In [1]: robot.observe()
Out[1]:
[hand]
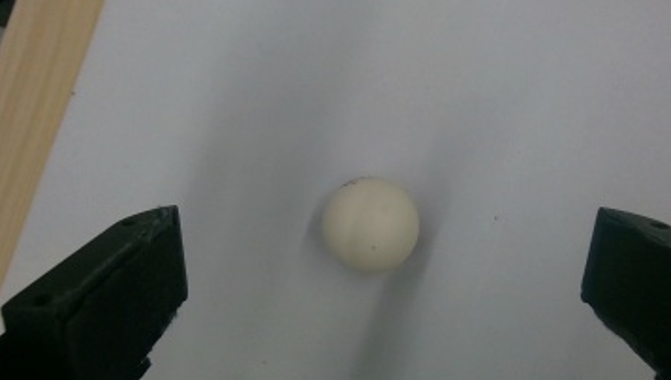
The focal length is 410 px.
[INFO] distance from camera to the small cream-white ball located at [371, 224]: 15.8 cm
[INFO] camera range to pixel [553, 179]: 17.7 cm
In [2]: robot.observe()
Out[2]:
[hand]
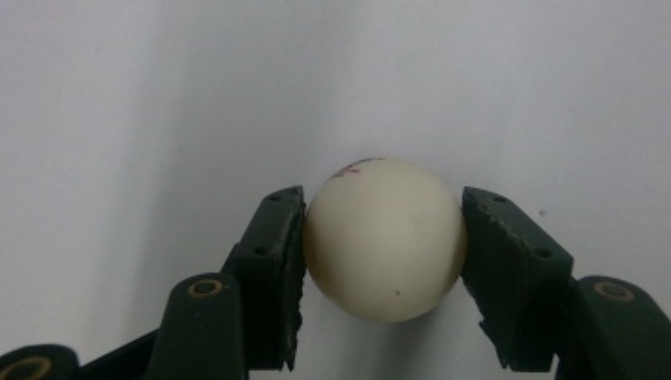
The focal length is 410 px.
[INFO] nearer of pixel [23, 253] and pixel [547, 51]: Pixel [547, 51]
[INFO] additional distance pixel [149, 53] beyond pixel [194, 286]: 7.5 cm
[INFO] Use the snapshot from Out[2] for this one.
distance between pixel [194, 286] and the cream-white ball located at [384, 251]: 3.5 cm
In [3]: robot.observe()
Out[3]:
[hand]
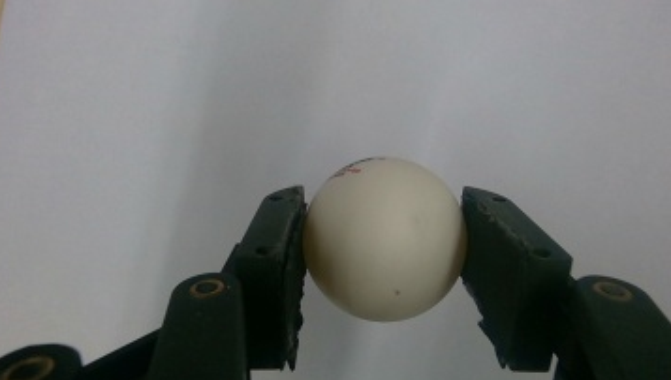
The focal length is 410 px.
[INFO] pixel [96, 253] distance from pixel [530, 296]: 21.5 cm
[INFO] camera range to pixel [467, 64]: 18.0 cm
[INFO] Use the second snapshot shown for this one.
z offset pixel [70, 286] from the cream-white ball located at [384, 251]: 7.3 cm
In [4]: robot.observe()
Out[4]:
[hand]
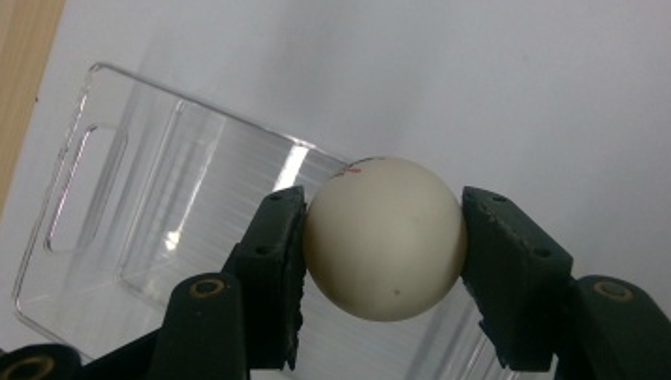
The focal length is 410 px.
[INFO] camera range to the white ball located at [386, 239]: 7.9 cm
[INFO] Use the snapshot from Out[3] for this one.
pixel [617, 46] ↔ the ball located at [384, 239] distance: 15.7 cm
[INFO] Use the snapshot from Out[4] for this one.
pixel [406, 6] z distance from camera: 25.8 cm
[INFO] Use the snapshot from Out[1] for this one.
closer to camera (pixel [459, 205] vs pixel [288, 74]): Pixel [459, 205]
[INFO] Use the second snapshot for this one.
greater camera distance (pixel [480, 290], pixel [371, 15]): Pixel [371, 15]
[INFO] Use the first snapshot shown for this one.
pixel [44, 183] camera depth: 24.2 cm
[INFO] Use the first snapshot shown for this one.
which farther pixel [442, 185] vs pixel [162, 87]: Pixel [162, 87]
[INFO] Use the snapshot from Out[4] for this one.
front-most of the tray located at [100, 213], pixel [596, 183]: Pixel [596, 183]
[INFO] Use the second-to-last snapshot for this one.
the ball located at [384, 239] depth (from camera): 7.8 cm
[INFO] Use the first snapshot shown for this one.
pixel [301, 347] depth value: 19.7 cm
